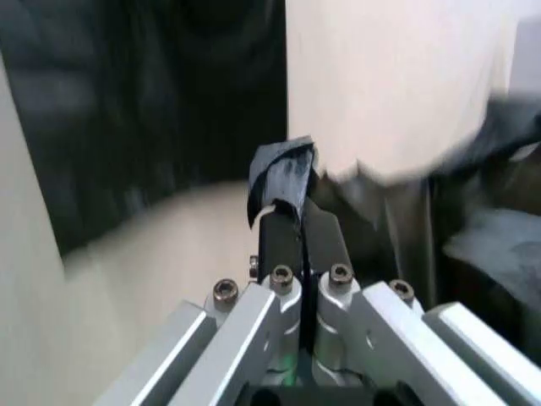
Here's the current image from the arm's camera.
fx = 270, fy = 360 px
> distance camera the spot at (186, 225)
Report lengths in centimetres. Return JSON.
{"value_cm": 40.7}
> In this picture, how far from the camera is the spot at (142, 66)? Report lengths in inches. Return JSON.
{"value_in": 12.4}
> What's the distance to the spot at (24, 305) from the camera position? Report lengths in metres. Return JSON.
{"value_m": 0.324}
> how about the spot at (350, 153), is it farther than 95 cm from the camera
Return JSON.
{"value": false}
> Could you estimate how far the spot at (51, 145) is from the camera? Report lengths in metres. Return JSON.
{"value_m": 0.240}
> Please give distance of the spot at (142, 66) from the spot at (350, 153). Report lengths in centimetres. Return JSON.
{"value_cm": 39.5}
